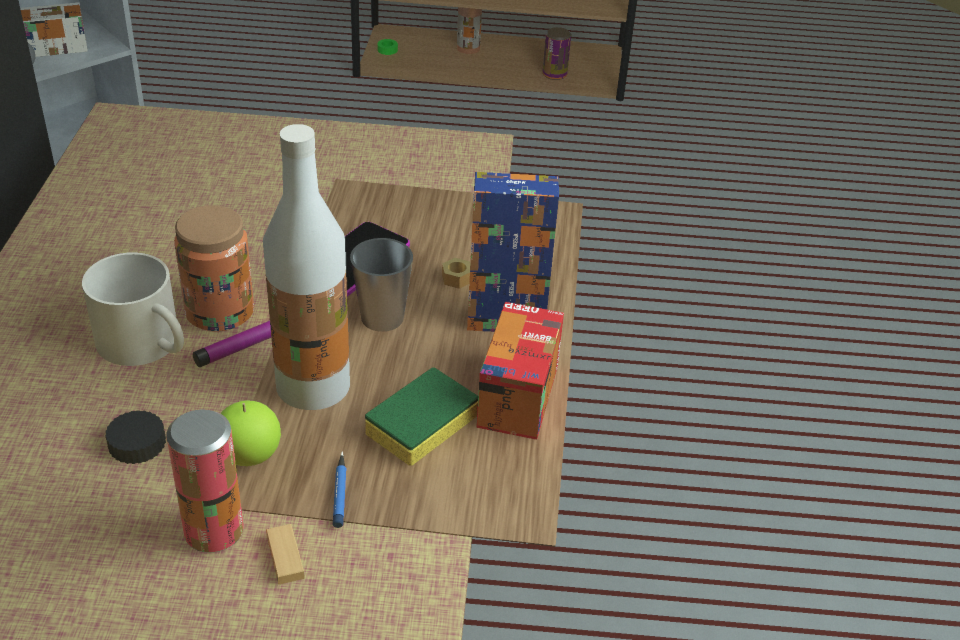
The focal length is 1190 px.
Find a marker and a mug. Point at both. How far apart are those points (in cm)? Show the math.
Marker: at (232, 344), depth ≈ 125.4 cm
Mug: at (135, 321), depth ≈ 121.1 cm
Offset in the image plane ≈ 9.3 cm
Depth offset = 125.4 - 121.1 = 4.3 cm
Distance = sqrt(offset in the image plane^2 + depth offset^2) = sqrt(9.3^2 + 4.3^2) = 10.2 cm
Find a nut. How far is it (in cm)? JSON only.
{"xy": [456, 273], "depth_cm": 136.0}
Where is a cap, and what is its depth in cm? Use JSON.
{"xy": [135, 437], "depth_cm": 114.5}
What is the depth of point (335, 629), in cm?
101.0
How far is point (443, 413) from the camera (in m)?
1.170
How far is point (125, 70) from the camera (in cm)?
237.0
